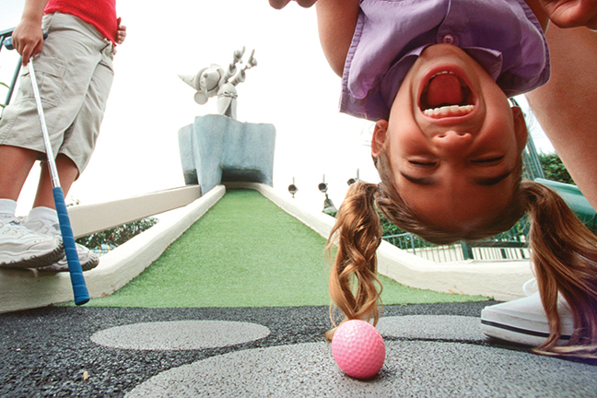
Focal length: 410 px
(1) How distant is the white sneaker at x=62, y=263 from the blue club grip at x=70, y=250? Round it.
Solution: 12 inches
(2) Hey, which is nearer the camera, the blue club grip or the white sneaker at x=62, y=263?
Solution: the blue club grip
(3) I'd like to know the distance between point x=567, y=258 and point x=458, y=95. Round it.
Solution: 14 inches
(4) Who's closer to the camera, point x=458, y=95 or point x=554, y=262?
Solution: point x=458, y=95
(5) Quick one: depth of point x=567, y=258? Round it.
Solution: 29 inches
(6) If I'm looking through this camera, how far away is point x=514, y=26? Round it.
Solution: 25 inches
